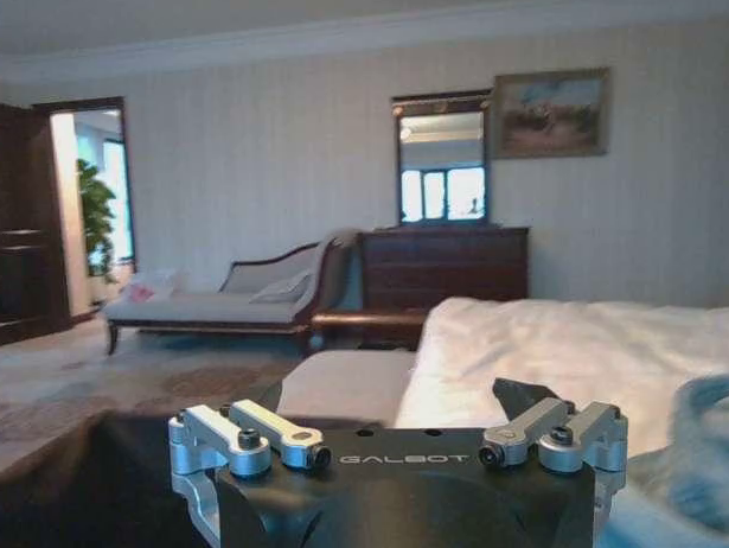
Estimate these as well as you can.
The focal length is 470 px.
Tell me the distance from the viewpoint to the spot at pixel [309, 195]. 378.5 centimeters
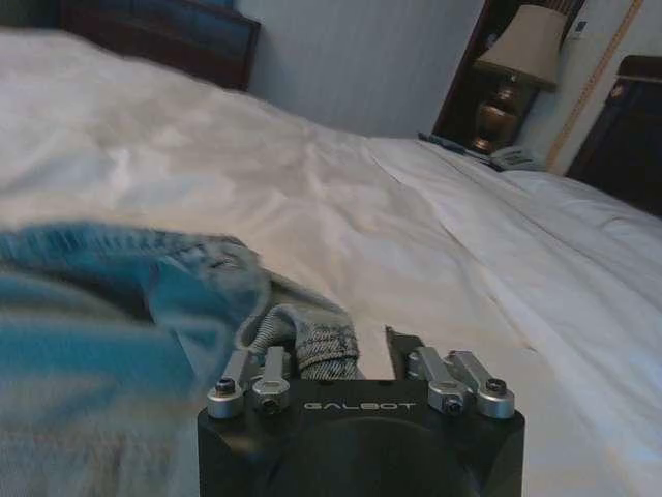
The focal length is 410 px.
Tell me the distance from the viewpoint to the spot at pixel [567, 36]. 207.6 centimeters
